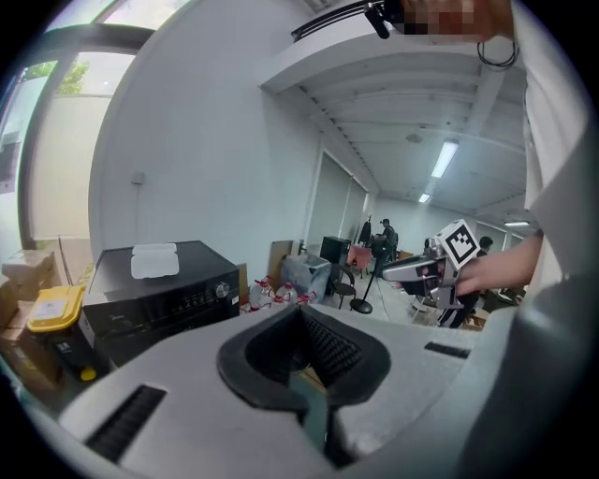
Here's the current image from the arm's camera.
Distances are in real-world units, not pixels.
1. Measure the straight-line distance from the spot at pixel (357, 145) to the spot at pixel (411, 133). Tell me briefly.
It's about 1.19 m.
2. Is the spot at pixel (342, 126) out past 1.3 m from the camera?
Yes.
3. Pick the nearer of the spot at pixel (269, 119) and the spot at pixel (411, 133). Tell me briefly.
Going with the spot at pixel (269, 119).
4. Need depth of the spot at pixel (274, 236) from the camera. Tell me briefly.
Roughly 1.82 m from the viewpoint.
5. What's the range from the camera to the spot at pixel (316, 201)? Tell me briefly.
2.58 m, roughly.
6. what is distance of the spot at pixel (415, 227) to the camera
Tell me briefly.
4.69 m from the camera.
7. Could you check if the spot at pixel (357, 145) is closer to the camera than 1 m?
No.
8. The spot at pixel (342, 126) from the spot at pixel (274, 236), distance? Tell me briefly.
~2.19 m
